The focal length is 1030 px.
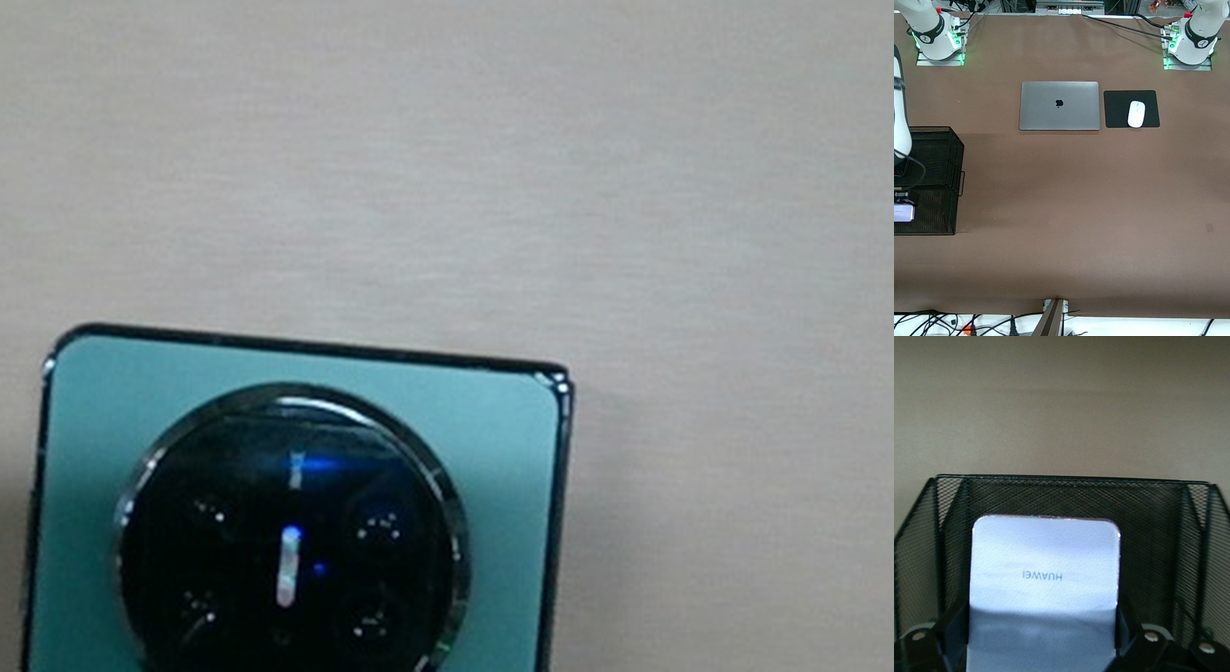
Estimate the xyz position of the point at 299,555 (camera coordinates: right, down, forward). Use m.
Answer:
(-0.019, 0.028, 0.127)

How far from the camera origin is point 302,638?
4.99 inches

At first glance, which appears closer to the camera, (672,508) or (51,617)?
(51,617)

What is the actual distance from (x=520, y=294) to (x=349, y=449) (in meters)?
0.038

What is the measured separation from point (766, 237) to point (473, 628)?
7.2cm

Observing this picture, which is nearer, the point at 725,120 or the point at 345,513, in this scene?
the point at 345,513

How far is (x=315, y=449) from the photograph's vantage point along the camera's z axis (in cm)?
12.9

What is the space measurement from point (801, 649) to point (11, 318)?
0.126m

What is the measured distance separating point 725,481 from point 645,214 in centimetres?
4.1

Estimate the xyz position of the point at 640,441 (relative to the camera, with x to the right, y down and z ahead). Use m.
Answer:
(0.028, 0.016, 0.154)

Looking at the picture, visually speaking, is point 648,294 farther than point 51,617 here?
Yes

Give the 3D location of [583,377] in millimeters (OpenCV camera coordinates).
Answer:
(20, 6, 154)

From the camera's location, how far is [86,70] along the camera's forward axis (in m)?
0.145

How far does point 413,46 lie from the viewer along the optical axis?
152 mm

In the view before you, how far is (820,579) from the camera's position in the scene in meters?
0.157

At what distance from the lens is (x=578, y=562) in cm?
15.2

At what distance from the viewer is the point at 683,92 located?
0.518 feet

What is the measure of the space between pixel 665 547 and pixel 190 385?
0.074m

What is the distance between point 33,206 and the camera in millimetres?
143

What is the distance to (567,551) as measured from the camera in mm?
152

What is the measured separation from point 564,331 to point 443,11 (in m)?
0.049
